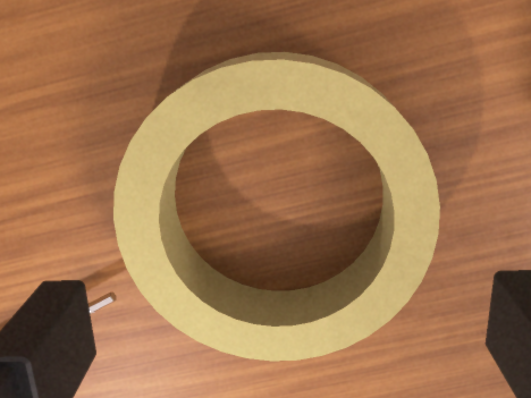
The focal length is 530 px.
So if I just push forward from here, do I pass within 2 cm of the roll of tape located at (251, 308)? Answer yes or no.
no
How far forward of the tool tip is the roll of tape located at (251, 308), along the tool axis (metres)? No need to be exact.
About 0.08 m, forward only.
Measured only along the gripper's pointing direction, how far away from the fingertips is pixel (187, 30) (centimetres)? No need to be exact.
About 9 cm, forward only.
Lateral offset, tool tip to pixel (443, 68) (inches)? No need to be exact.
2 in right, roughly.
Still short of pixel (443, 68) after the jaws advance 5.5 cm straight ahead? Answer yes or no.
yes
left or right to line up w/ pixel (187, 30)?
Should be left.
